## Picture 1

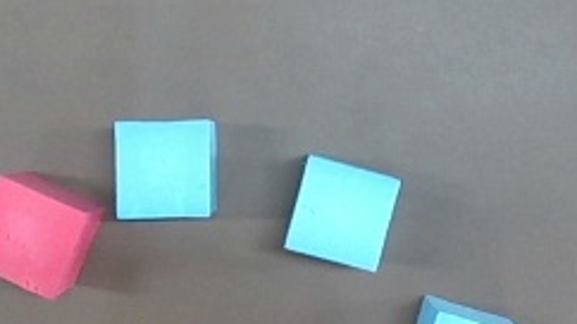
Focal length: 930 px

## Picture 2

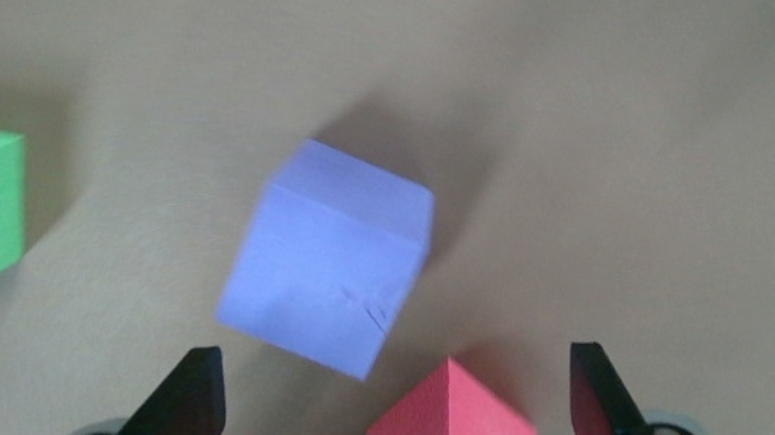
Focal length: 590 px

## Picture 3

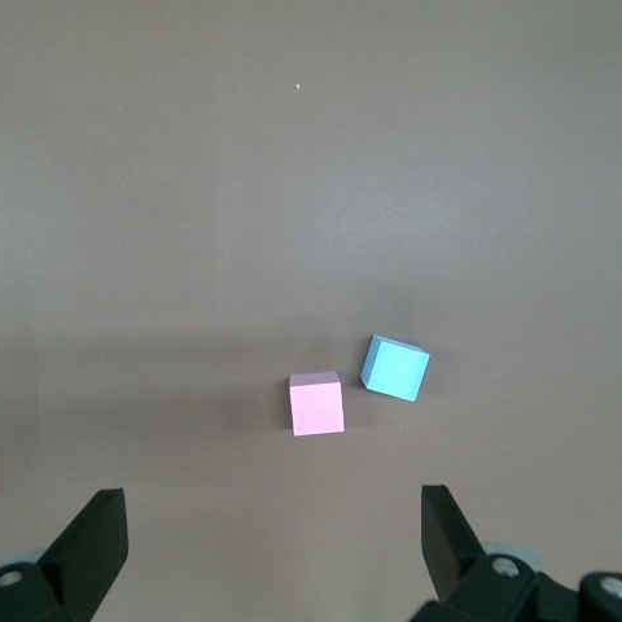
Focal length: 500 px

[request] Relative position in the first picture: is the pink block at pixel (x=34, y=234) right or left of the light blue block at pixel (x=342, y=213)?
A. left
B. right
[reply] A
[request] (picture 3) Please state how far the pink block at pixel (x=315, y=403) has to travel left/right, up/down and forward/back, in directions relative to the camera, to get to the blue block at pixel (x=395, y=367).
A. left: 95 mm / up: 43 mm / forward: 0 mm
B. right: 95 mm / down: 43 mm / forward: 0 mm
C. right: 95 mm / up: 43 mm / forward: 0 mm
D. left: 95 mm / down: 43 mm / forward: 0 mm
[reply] C
